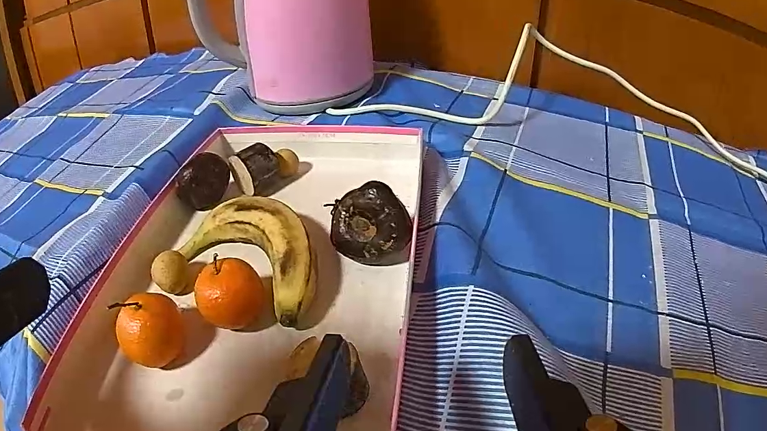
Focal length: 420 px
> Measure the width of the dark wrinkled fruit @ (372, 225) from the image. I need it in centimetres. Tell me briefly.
The dark wrinkled fruit @ (372, 225) is approximately 4.8 centimeters in width.
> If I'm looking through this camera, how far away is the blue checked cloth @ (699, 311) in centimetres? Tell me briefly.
From the lens, the blue checked cloth @ (699, 311) is about 24.8 centimeters away.
